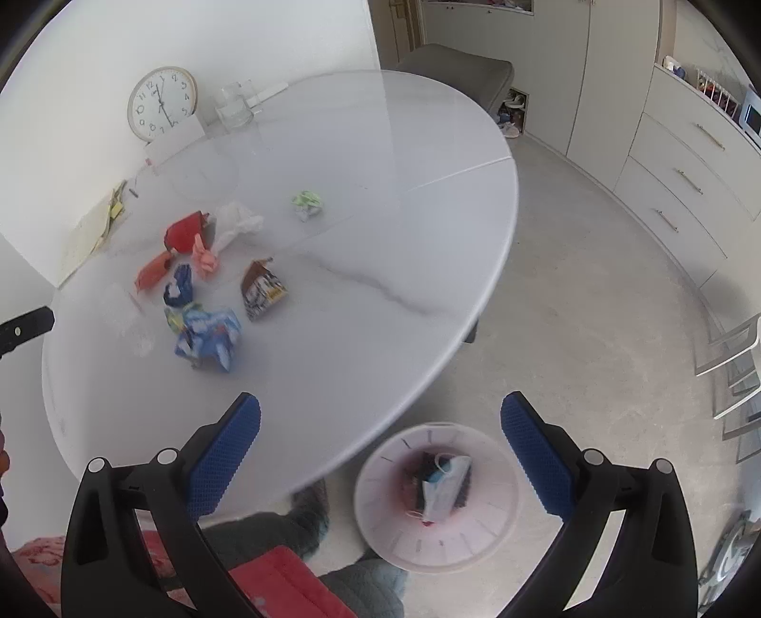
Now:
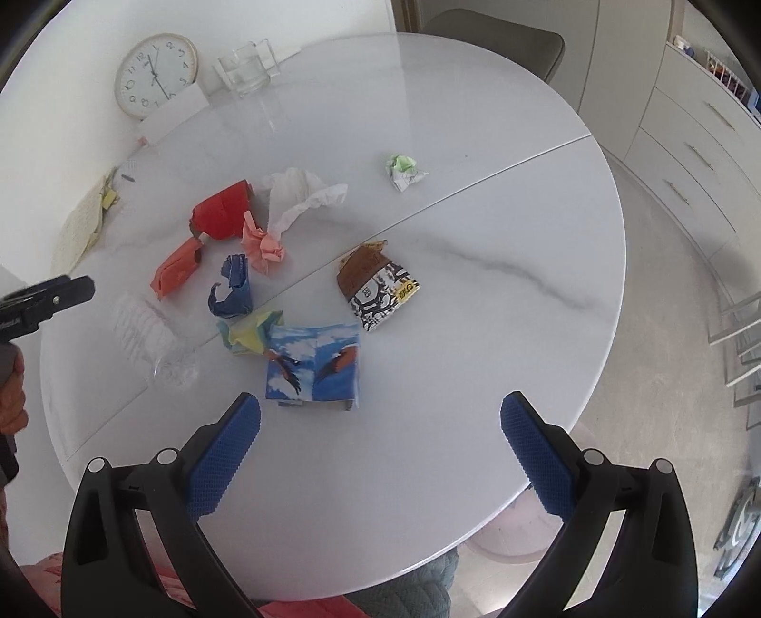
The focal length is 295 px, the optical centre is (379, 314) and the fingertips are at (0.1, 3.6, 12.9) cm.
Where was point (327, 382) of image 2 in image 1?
[206, 346]
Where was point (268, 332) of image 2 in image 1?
[185, 314]
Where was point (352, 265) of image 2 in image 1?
[246, 274]
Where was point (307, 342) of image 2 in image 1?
[204, 322]
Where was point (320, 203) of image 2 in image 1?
[244, 230]
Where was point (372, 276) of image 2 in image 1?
[254, 282]
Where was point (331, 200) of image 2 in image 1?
[250, 228]
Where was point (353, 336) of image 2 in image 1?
[227, 319]
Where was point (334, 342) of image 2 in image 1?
[216, 321]
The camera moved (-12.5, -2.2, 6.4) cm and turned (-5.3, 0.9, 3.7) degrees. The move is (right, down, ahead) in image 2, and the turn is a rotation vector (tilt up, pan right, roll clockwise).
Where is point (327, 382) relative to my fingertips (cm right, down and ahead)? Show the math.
Match in image 1: (206, 346)
Lens distortion: too large to triangulate
Estimated depth ≈ 16.2 cm
Right of the camera ≈ -3.0 cm
Down from the camera ≈ 3.8 cm
Offset = (right, down, depth) - fingertips = (-3.0, 3.8, 16.2) - (0.1, 3.6, 12.9) = (-3.1, 0.2, 3.3) cm
Would the fingertips close on that exact spot? no
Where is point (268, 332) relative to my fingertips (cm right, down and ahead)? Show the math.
Match in image 1: (185, 314)
Lens distortion: too large to triangulate
Estimated depth ≈ 19.5 cm
Right of the camera ≈ -7.8 cm
Down from the camera ≈ 1.2 cm
Offset = (right, down, depth) - fingertips = (-7.8, 1.2, 19.5) - (0.1, 3.6, 12.9) = (-7.9, -2.4, 6.6) cm
Would the fingertips close on that exact spot? no
